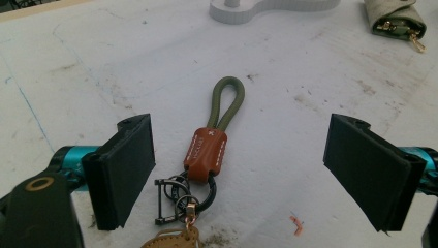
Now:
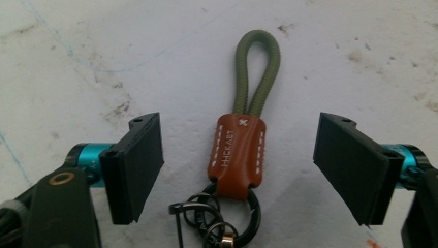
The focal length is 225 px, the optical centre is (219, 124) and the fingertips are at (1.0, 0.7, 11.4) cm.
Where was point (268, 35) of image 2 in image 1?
[237, 80]
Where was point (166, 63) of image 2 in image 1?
[164, 94]
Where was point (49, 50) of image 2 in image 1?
[83, 81]
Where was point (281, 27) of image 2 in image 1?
[249, 76]
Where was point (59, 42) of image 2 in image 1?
[90, 76]
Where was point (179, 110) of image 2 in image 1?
[169, 125]
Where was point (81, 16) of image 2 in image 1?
[108, 60]
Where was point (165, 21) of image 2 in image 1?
[167, 67]
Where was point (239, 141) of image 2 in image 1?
[206, 144]
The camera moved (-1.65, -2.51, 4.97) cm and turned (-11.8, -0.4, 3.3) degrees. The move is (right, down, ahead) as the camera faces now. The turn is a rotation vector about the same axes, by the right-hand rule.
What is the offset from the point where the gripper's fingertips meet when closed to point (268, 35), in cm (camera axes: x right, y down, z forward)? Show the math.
Match in image 1: (237, 80)
Lens distortion: small
Corrected for the turn = (237, 80) rotated by (11.8, 0.4, -3.3) degrees = (236, 28)
Shift in x = 236 - 268 = -32 px
Pixels from centre = 236 - 219 = 17 px
Depth = (focal length × move right - pixels from centre × move ahead) / shift = (225 × (-1.65) - 17 × 4.97) / (-32) = (-371.25 - 84.49) / (-32) = -455.74 / (-32) = 14.2 cm
Right of the camera = (x - centre x) × depth / focal length = (268 - 219) × 14.2 / 225 = 3.1 cm
Down from the camera = (y - centre y) × depth / focal length = (35 - 124) × 14.2 / 225 = -5.6 cm
From the fingertips = (right, down, depth) - fingertips = (3.1, -5.6, 14.2) - (1.0, 0.7, 11.4) = (2.1, -6.3, 2.8) cm
Between the fingers? no
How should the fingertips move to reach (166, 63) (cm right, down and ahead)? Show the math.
Match in image 1: (164, 94)
Lens distortion: small, but the shift is too small to rely on once the turn is undone
Estimated depth ≈ 13.9 cm
Right of the camera = (x - centre x) × depth / focal length = (166 - 219) × 13.9 / 225 = -3.3 cm
Down from the camera = (y - centre y) × depth / focal length = (63 - 124) × 13.9 / 225 = -3.8 cm
From the fingertips = (right, down, depth) - fingertips = (-3.3, -3.8, 13.9) - (1.0, 0.7, 11.4) = (-4.3, -4.5, 2.5) cm
Between the fingers? no
